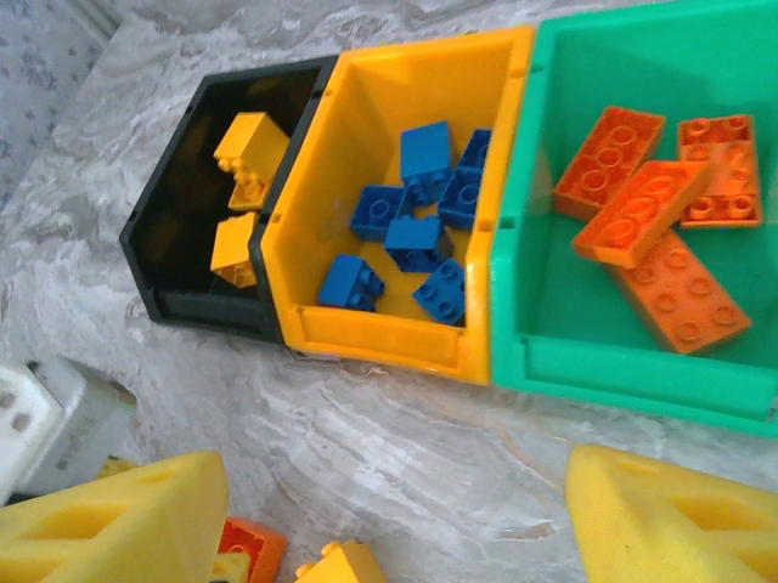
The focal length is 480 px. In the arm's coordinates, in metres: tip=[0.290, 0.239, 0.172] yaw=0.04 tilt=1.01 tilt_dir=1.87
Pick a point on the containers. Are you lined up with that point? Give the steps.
Containers: pixel (387, 344)
Going straight down, the gripper lands at: (527, 518)
Offset right in the image ~ -0.052 m
Offset up in the image ~ 0.081 m
Image right, in the arm's axes = (cos(yaw), sin(yaw)) = (cos(0.04), sin(0.04)) = (0.999, 0.040)
Image up, in the arm's axes = (-sin(yaw), cos(yaw)) = (-0.040, 0.999)
Move = offset right * image right + offset up * image up = -0.052 * (0.999, 0.040) + 0.081 * (-0.040, 0.999) = (-0.055, 0.079) m
New position = tip + move = (0.290, 0.239) + (-0.055, 0.079) = (0.235, 0.318) m
Distance to move = sqrt((-0.055)**2 + 0.079**2) = 0.096 m
Lined up (within 0.02 m)? 0.096 >= 0.02, so no
